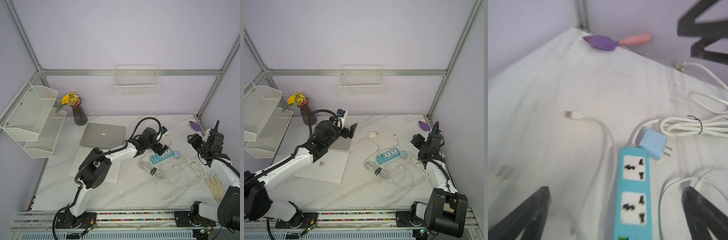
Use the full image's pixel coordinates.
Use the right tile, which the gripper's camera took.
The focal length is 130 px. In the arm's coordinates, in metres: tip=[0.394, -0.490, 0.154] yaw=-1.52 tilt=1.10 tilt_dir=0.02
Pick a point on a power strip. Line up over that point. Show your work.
Power strip: pixel (633, 186)
Going straight down, the gripper lands at: (615, 208)
Offset right in the picture ≈ 0.029 m
Offset up in the picture ≈ 0.027 m
Picture right, in the arm's axes = (cos(yaw), sin(yaw)) = (cos(-1.52), sin(-1.52)) = (0.051, -0.999)
Picture up, in the arm's axes = (-sin(yaw), cos(yaw)) = (0.999, 0.051)
Move = offset right * picture right + offset up * picture up = 0.029 * (0.051, -0.999) + 0.027 * (0.999, 0.051) = (0.028, -0.028) m
Target = tip + move = (0.394, -0.490) + (0.028, -0.028) = (0.422, -0.518) m
Length of the move = sqrt(0.028^2 + (-0.028)^2) = 0.040 m
Lined up already (within 0.02 m)? 0.040 >= 0.02, so no
